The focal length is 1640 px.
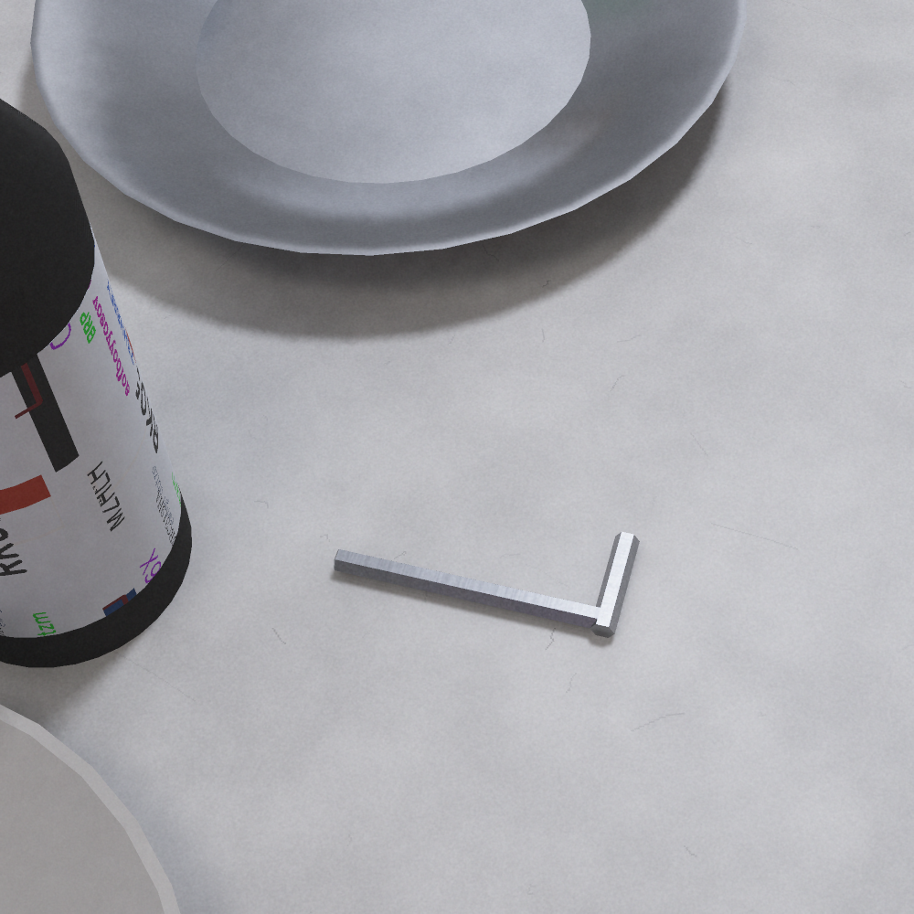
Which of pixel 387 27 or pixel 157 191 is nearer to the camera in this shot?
pixel 157 191

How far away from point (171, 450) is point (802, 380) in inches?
6.56

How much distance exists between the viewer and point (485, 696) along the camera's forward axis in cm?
38.1

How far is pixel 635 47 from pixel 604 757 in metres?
0.23

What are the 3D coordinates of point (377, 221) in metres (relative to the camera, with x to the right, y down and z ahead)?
(-0.022, -0.065, 0.451)

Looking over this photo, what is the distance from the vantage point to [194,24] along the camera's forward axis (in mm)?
518

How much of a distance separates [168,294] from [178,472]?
0.203ft

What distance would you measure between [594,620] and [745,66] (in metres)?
0.20

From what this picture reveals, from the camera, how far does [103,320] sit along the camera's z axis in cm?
33.1

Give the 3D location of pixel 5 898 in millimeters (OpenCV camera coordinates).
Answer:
(-96, 94, 350)

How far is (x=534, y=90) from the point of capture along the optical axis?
0.49m

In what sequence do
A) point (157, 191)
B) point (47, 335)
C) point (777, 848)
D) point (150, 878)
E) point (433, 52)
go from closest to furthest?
point (47, 335)
point (150, 878)
point (777, 848)
point (157, 191)
point (433, 52)

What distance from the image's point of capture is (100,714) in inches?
15.12

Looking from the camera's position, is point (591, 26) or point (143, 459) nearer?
point (143, 459)

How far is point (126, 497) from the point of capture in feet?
1.19

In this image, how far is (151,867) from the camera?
33.5 centimetres

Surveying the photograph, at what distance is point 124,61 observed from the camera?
0.50 meters
